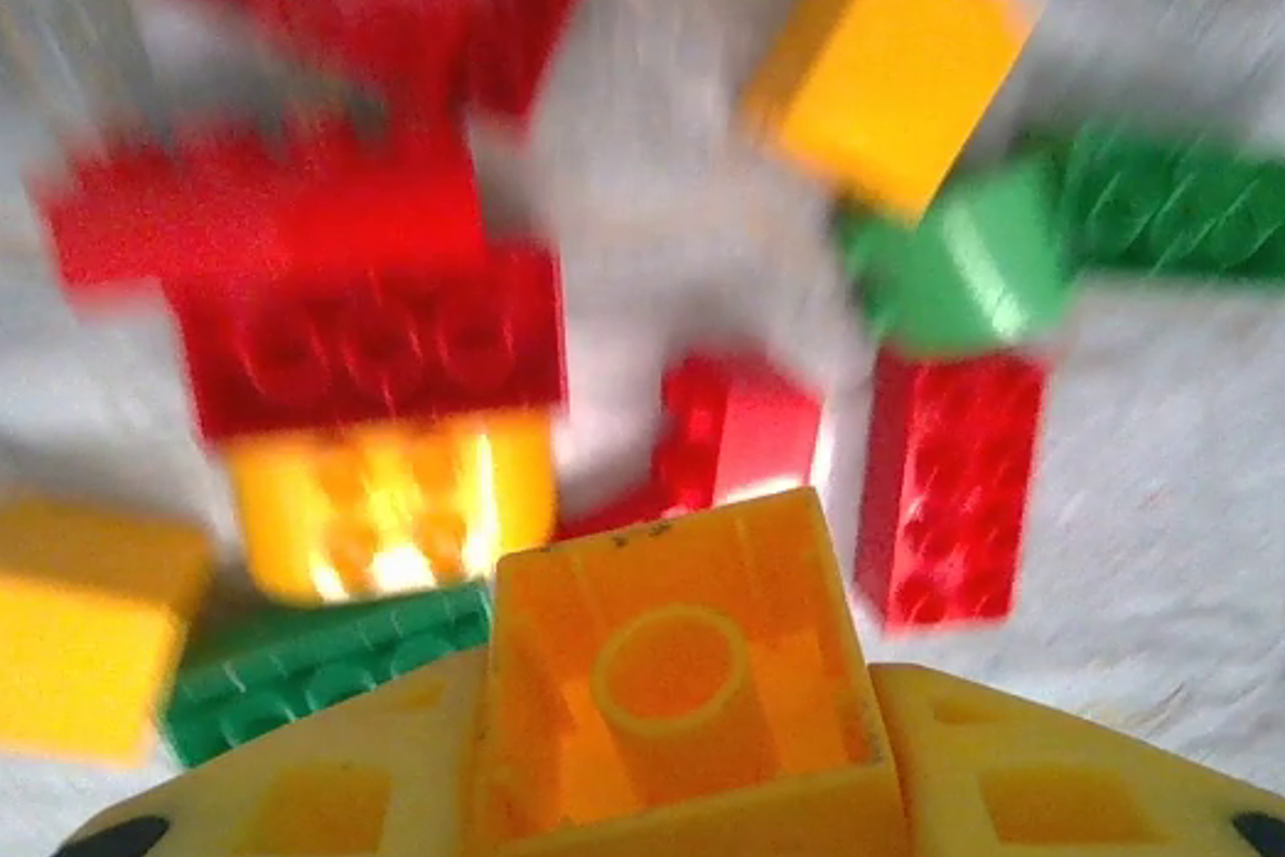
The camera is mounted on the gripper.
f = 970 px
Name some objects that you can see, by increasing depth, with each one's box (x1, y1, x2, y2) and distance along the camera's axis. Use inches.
- red toy brick: [34, 120, 486, 295], 5.8 in
- red toy brick: [172, 243, 565, 442], 6.8 in
- red toy brick: [560, 354, 821, 538], 7.0 in
- yellow toy brick: [226, 410, 558, 604], 7.0 in
- green toy brick: [162, 584, 489, 766], 7.1 in
- green toy brick: [835, 157, 1074, 359], 7.2 in
- red toy brick: [855, 349, 1047, 629], 8.1 in

